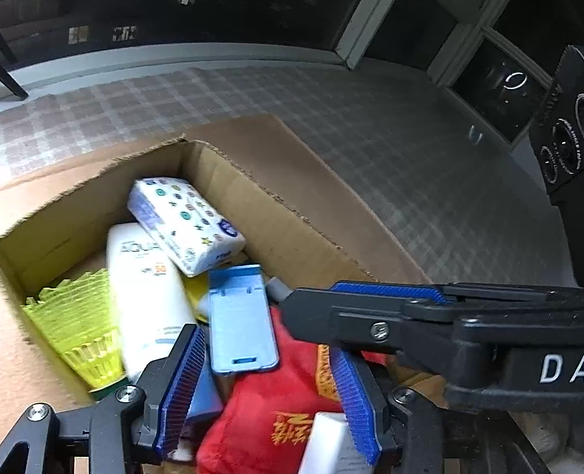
Query: Say the depth of the spot at pixel 254,65. [centimetres]
Result: 52.2cm
Query: More than 9.6cm between the camera and the spot at pixel 303,445? (yes/no)
Result: Yes
Query: Okay, the spot at pixel 260,437 versus the spot at pixel 148,30: which one's closer to the camera?
Result: The spot at pixel 260,437
Query: Camera-to-spot at pixel 255,454 range? [centimetres]
Result: 12.6cm
Query: How far does the spot at pixel 148,49 lie from the point of view of this shot? [centimetres]
Result: 39.5cm
Query: how far between the spot at pixel 148,30 and the spot at pixel 254,65
[centimetres]
Result: 20.6cm
